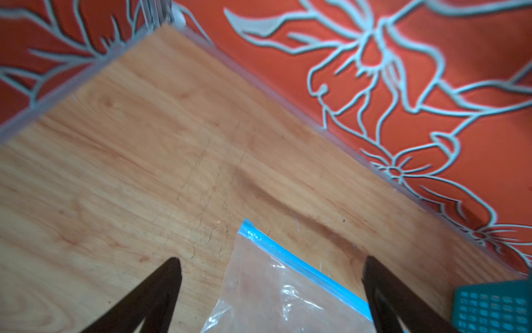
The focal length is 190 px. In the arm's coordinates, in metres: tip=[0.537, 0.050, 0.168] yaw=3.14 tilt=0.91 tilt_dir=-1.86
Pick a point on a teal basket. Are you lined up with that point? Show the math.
Teal basket: at (490, 308)
Where the gripper would land if it went straight down: (226, 253)
Gap right in the picture ≈ 0.364 m
Gap up in the picture ≈ -0.072 m
Picture right, in the arm's axes = (cos(yaw), sin(yaw)) = (cos(3.14), sin(3.14)) = (-1.000, 0.002)
Picture up, in the arm's axes = (-sin(yaw), cos(yaw)) = (-0.002, -1.000)
Move = gap right · picture right + gap up · picture up = 0.364 · (-1.000, 0.002) + (-0.072) · (-0.002, -1.000) = (-0.364, 0.073) m
Target = tip + move = (0.537, 0.050) + (-0.364, 0.073) = (0.173, 0.123) m
Length of the move = √((-0.364)² + 0.073²) = 0.371 m
Lined up (within 0.02 m)? 0.371 ≥ 0.02, so no
